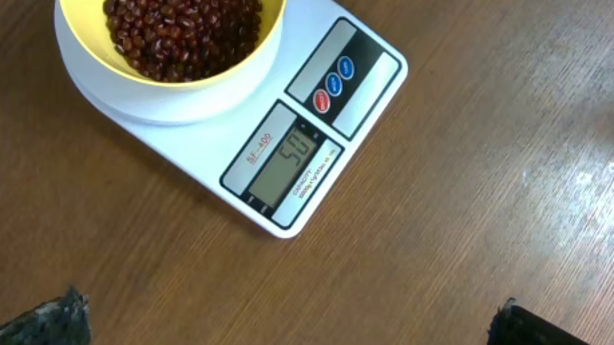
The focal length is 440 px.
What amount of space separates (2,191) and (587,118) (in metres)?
0.421

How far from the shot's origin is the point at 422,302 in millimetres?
300

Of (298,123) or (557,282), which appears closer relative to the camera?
(298,123)

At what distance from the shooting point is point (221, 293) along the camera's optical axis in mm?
288

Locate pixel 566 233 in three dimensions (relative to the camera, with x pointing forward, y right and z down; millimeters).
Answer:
(316, 187, 44)

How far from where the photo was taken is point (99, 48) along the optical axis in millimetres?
238

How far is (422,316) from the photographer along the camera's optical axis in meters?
0.299

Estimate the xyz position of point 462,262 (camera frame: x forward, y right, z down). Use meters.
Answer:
(0.306, 0.108, 0.063)

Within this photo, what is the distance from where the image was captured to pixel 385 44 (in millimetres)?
302

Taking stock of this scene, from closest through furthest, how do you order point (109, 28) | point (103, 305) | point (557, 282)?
point (109, 28) → point (103, 305) → point (557, 282)

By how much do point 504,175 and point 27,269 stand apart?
0.335 metres

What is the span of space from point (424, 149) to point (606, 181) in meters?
0.140

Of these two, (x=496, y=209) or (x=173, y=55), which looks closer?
(x=173, y=55)

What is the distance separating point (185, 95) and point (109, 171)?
0.084 meters

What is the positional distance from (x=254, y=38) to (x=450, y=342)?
24.0cm

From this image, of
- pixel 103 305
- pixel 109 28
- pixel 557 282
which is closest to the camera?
pixel 109 28

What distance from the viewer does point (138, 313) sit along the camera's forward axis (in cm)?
28.2

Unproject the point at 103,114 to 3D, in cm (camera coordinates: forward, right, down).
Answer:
(29.6, -14.1, -4.0)

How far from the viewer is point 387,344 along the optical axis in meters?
0.295

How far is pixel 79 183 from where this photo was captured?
0.289 m

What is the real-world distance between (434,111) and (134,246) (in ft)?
0.755

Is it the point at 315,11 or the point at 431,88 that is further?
the point at 431,88

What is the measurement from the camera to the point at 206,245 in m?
0.291
